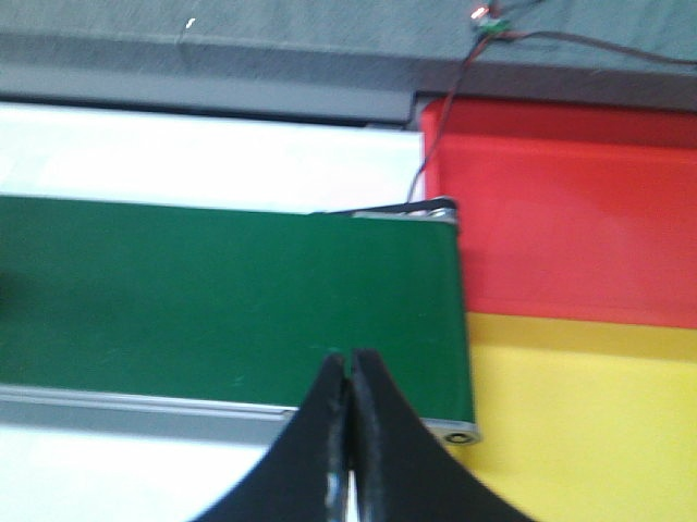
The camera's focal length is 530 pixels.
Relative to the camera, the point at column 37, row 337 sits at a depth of 12.9 in.
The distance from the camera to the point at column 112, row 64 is 20.2 in.
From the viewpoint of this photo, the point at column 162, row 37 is 19.1 in away.
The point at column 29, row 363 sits 12.5 in from the camera.
